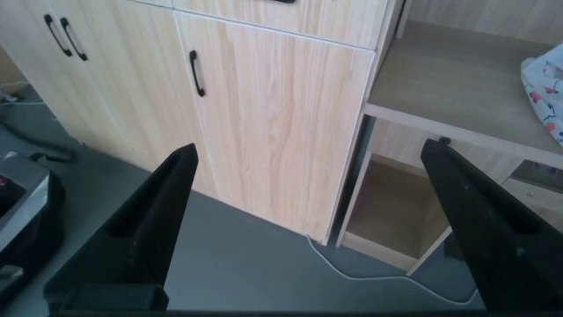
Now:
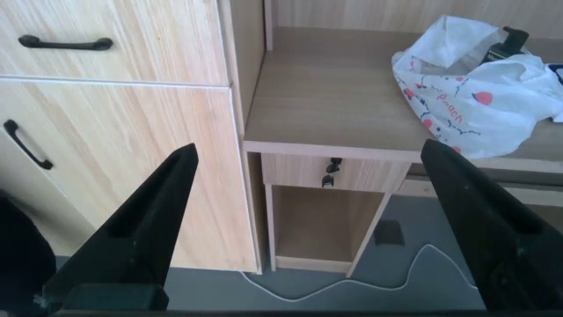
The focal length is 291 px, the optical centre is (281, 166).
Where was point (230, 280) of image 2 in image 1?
[296, 243]
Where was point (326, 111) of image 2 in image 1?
[445, 96]
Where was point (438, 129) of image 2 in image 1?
[561, 133]
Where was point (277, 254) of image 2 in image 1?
[347, 229]
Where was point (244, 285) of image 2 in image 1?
[307, 252]
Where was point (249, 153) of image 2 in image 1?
[365, 116]
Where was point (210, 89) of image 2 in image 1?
[358, 50]
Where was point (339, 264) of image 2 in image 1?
[403, 258]
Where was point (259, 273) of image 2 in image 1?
[324, 244]
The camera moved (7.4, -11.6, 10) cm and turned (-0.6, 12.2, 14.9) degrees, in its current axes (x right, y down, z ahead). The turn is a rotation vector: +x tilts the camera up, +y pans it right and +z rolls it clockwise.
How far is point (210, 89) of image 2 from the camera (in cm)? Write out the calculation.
Same point in image 1: (358, 50)
Lens distortion: small
Corrected for the turn = (358, 50) rotated by (0.6, -12.2, -14.9) degrees = (263, 41)
Shift in x = 263 − 210 = 53 px
Pixels from centre = 263 − 281 = -18 px
Depth = (focal length × move right − pixels from centre × move ahead) / shift = (291 × 7.4 − (-18) × 10) / 53 = (2153.4 − (-180)) / 53 = 2333.4 / 53 = 44.0 cm
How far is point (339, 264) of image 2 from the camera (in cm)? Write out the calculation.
Same point in image 1: (403, 258)
Lens distortion: small
Corrected for the turn = (403, 258) rotated by (0.6, -12.2, -14.9) degrees = (353, 224)
Shift in y = 224 − 264 = -40 px
Pixels from centre = 224 − 166 = 58 px
Depth = (focal length × move down − pixels from centre × move ahead) / shift = (291 × (-11.6) − 58 × 10) / (-40) = (-3375.6 − 580) / (-40) = -3955.6 / (-40) = 98.9 cm
